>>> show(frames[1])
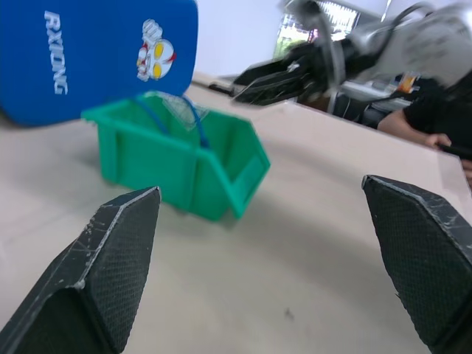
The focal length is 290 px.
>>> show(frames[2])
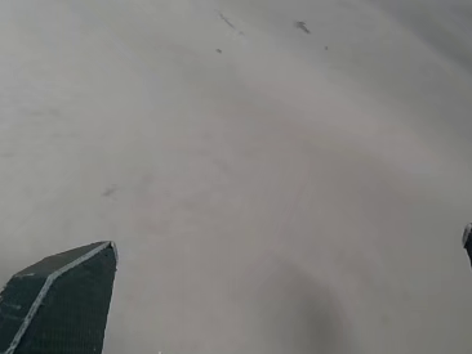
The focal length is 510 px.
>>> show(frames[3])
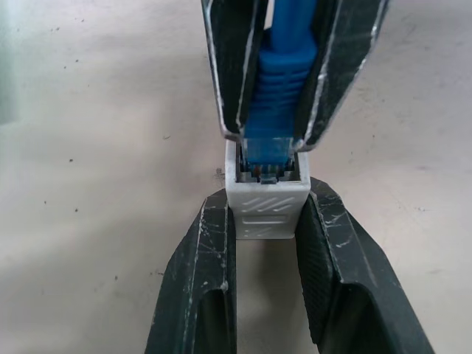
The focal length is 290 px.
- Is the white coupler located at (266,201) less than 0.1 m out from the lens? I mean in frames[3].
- yep
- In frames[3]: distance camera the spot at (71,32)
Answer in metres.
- It's about 0.146 m away.
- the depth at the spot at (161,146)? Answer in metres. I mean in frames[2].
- 0.156 m from the camera.
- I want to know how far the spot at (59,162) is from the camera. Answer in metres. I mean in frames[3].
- Estimated at 0.108 m.
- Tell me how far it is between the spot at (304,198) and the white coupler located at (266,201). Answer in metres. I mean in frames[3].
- About 0.010 m apart.
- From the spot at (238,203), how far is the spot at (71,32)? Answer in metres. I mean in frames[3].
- They're about 0.135 m apart.
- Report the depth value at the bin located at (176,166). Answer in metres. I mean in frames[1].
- I'd estimate 0.258 m.
